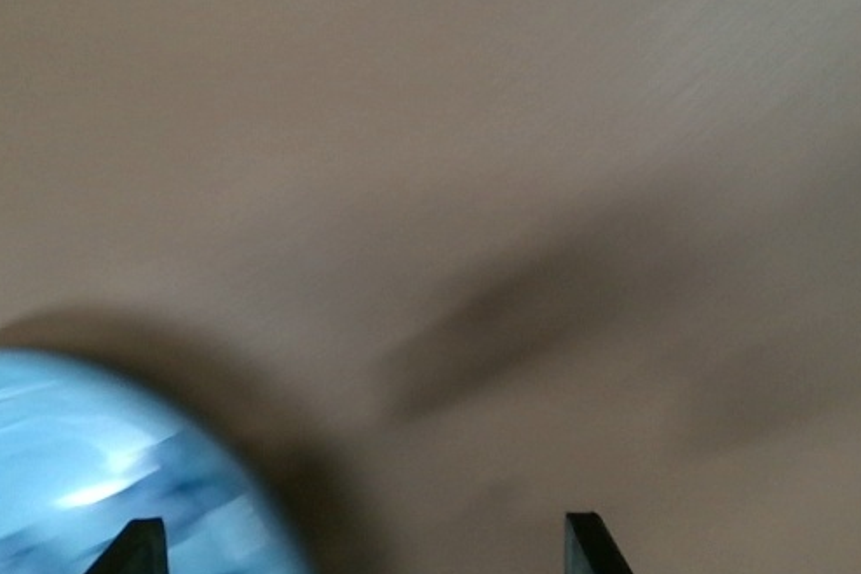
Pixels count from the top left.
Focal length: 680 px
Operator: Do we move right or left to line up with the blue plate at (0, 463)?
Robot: Left, no doubt.
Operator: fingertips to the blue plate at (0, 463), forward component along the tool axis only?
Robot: The blue plate at (0, 463) is 7.0 cm ahead.
